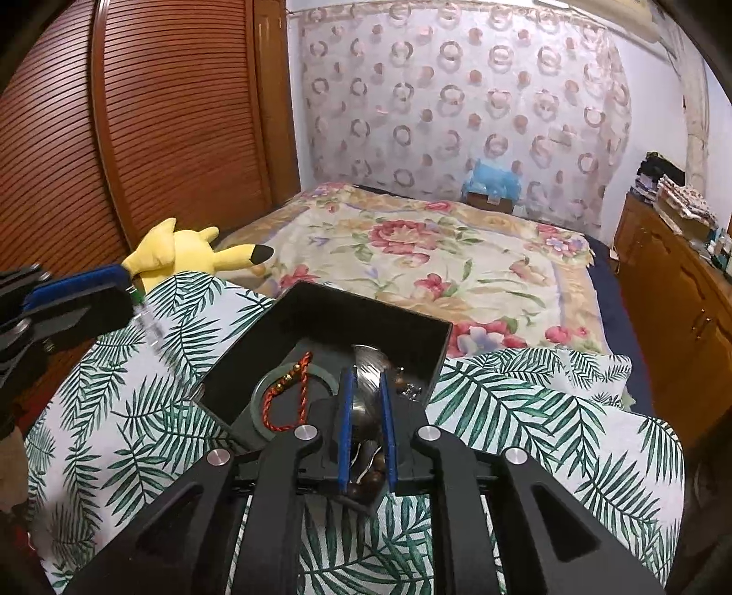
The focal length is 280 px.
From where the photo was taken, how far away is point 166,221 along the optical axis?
570 mm

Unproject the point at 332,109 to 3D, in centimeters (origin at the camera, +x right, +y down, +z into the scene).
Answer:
(-23.6, -145.7, 168.4)

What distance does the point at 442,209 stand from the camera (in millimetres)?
1149

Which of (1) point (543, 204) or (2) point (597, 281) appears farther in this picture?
(1) point (543, 204)

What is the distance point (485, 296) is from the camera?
72.2 centimetres

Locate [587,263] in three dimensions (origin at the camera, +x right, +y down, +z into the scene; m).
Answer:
(0.875, -0.178, 0.841)

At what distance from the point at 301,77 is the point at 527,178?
179.2cm

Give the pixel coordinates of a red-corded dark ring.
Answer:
(286,398)

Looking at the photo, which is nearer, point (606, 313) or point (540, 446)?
point (540, 446)

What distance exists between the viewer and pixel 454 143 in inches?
61.21

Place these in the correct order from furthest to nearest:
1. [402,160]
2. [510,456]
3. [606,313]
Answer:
1. [402,160]
2. [606,313]
3. [510,456]

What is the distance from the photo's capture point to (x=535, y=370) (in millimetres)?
454

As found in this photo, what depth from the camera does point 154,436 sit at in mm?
174

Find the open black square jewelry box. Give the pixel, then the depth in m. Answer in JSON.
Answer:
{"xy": [362, 327], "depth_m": 0.214}

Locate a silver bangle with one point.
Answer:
(368, 389)

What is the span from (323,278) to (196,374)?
0.59m

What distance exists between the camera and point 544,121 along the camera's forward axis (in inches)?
46.51

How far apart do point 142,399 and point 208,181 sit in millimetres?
983

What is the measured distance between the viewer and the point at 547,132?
3.973ft

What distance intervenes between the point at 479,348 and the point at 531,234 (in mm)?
738
